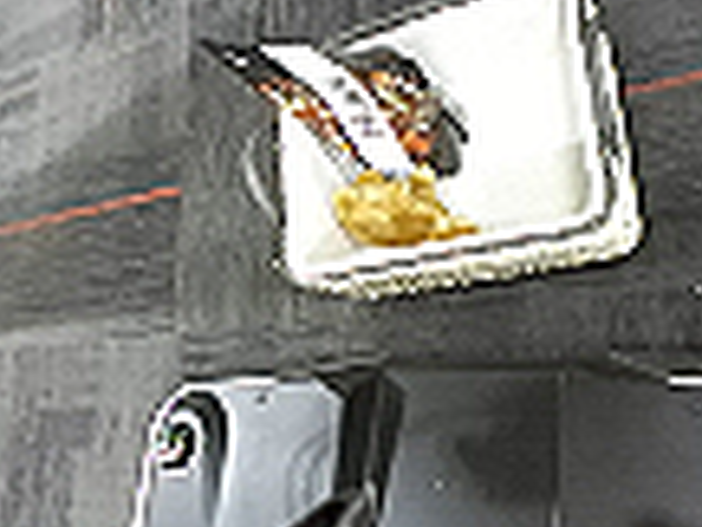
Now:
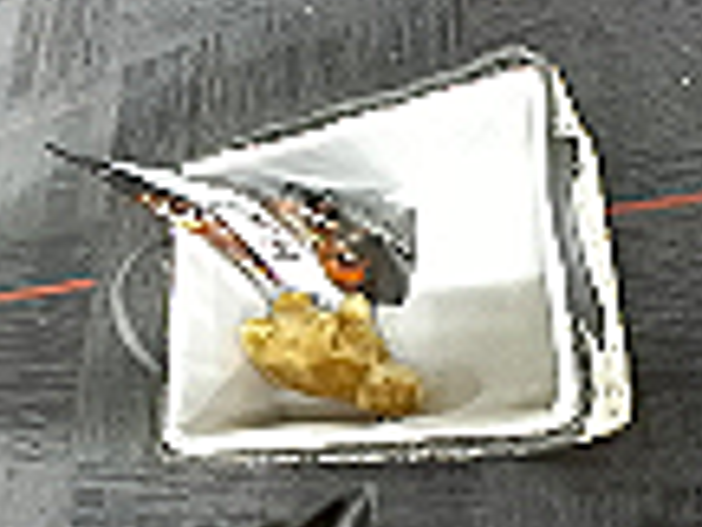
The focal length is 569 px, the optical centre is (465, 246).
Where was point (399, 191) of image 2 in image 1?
[452, 85]
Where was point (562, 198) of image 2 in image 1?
[590, 60]
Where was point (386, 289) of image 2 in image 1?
[446, 162]
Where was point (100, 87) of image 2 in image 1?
[170, 23]
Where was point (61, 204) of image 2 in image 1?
[144, 126]
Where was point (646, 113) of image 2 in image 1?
[650, 14]
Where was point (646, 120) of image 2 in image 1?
[650, 19]
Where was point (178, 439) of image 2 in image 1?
[299, 267]
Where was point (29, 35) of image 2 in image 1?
out of view
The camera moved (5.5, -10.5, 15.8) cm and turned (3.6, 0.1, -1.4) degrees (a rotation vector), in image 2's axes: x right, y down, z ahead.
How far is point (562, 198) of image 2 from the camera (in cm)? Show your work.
Same point in image 1: (590, 60)
Lens distortion: small
With the camera's turn undone = (590, 60) rotated by (-3.6, -0.1, 1.4) degrees = (591, 102)
Disparity in y = 102 - 198 = -96 px
Pixels from centre = 102 - 246 = -144 px
Depth = (focal length × move down - pixels from centre × move ahead) / disparity = (569 × (-10.5) - (-144) × 15.8) / (-96) = (-5974.5 - (-2275.2)) / (-96) = -3699.3 / (-96) = 38.5 cm
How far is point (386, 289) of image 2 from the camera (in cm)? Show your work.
Same point in image 1: (446, 162)
Lens distortion: small
With the camera's turn undone = (446, 162) rotated by (-3.6, -0.1, 1.4) degrees = (447, 198)
Disparity in y = 198 - 289 = -91 px
Pixels from centre = 198 - 246 = -48 px
Depth = (focal length × move down - pixels from centre × move ahead) / disparity = (569 × (-10.5) - (-48) × 15.8) / (-91) = (-5974.5 - (-758.4)) / (-91) = -5216.1 / (-91) = 57.3 cm
